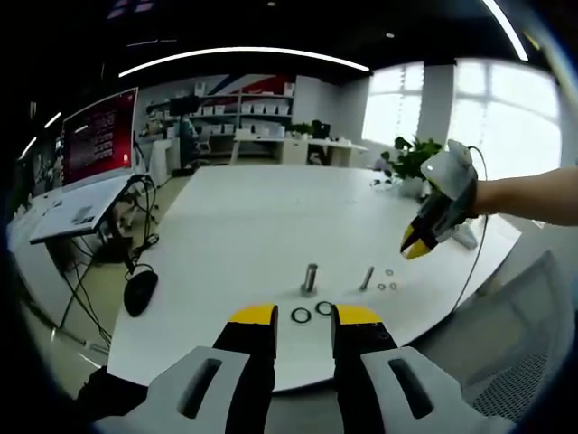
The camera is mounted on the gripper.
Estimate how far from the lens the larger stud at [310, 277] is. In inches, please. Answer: Roughly 13.1in
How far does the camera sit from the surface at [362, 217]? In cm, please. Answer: Roughly 66.7cm
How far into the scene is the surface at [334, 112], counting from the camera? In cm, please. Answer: Roughly 520.0cm
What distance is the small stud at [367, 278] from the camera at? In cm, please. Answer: Roughly 35.8cm
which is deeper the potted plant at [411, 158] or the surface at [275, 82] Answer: The surface at [275, 82]
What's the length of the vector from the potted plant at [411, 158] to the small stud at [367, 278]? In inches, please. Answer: Roughly 32.8in
